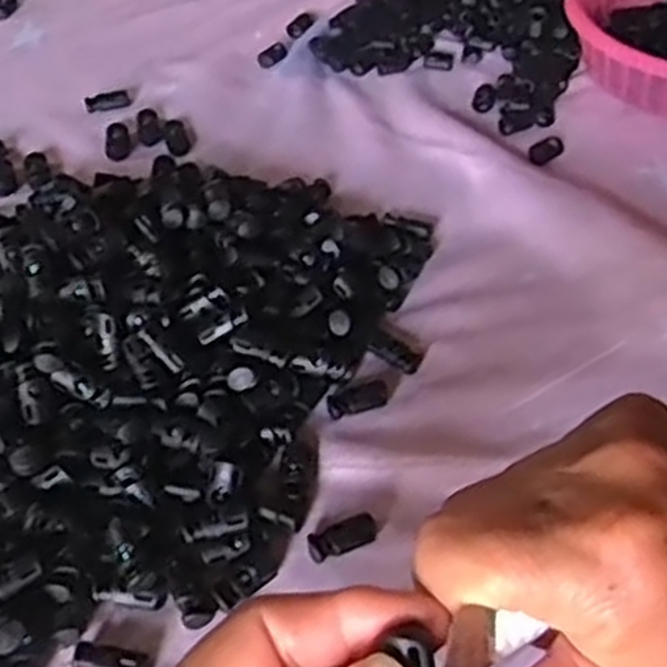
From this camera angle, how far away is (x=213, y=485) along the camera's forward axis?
392mm

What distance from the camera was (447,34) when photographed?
2.101 ft

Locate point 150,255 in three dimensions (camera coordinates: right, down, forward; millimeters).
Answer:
(-86, -37, 446)

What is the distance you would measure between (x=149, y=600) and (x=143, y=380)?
0.322 ft

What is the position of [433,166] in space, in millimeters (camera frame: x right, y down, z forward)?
(58, -97, 539)

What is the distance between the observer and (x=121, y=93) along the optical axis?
59.6cm

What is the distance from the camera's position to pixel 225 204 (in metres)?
0.47

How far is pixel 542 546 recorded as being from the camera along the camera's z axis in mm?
218

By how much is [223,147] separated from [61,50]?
6.30 inches

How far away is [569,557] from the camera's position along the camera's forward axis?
8.48 inches

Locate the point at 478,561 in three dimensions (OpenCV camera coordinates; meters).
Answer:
(0.033, 0.052, 0.220)

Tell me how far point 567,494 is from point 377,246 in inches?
10.72

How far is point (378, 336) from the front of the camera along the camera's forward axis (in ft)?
1.51

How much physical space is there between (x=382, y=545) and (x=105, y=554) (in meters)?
0.11

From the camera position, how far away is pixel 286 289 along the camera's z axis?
456 millimetres

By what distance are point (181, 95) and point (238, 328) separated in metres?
0.23

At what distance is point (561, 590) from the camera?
0.22 m
